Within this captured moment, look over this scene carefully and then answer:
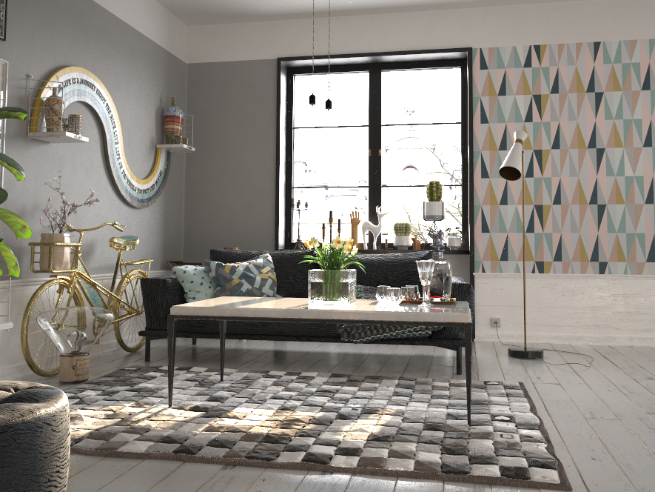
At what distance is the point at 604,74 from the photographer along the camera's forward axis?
5.61 metres

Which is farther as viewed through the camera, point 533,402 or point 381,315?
point 533,402

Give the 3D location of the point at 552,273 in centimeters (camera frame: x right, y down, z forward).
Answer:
(194, 24, 566)

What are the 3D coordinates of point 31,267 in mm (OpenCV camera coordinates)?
(-1783, 129, 3980)

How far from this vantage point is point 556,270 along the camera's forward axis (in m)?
5.68

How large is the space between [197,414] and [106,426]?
417 mm

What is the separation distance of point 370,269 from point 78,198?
7.08ft

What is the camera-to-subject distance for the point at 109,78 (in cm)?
501

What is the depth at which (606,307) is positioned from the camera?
18.4ft

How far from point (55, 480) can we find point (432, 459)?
1.28m

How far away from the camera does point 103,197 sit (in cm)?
499

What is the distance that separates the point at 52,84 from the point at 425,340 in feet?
9.68

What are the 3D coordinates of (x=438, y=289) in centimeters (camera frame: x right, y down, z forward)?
(59, 23, 348)

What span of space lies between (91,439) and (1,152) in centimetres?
199

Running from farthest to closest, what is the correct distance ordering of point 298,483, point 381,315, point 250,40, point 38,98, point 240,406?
point 250,40, point 38,98, point 240,406, point 381,315, point 298,483

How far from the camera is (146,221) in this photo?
223 inches

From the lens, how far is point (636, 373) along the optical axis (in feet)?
14.1

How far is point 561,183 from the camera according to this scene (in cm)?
568

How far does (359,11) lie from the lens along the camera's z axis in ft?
19.5

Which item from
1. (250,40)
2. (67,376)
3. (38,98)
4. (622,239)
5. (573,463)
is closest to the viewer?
(573,463)

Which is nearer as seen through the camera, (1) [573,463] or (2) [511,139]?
(1) [573,463]

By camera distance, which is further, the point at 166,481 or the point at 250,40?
the point at 250,40

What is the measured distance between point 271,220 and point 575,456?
4.06m
